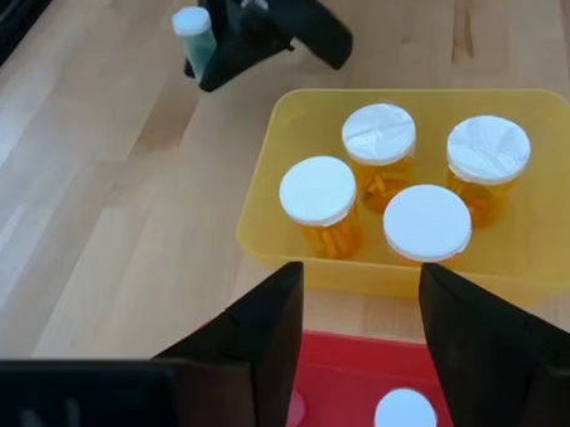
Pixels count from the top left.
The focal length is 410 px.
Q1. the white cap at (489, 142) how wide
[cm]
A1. 4

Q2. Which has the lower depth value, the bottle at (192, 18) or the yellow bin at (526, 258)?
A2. yellow bin

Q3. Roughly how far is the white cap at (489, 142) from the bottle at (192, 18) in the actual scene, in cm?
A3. 24

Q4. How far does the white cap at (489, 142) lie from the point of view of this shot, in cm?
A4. 23

